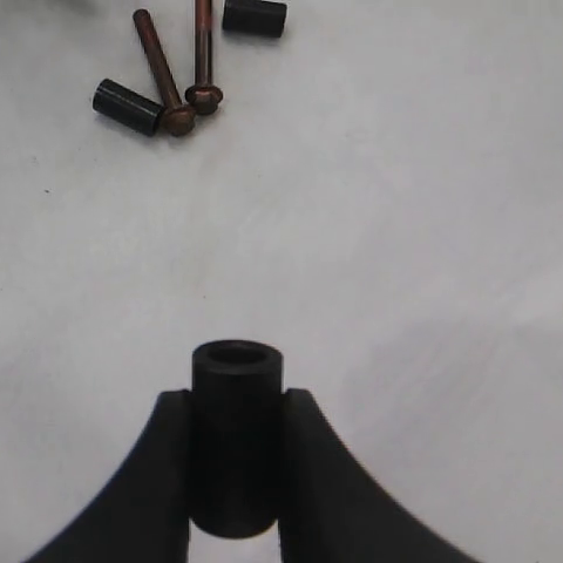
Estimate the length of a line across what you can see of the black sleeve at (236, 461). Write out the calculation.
Real size ≈ 3.6 cm
Edges: (236, 340), (236, 537)
Size in pixels = 537 − 340 = 197 px
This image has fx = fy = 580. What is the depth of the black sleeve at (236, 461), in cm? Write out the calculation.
Distance = focal length × real size ÷ size in pixels = 580 × 3.6 ÷ 197 = 10.6 cm
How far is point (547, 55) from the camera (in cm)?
34.9
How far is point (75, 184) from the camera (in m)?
0.301
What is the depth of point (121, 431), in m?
0.284
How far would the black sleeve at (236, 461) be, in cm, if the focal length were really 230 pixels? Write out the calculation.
Distance = focal length × real size ÷ size in pixels = 230 × 3.6 ÷ 197 = 4.2 cm
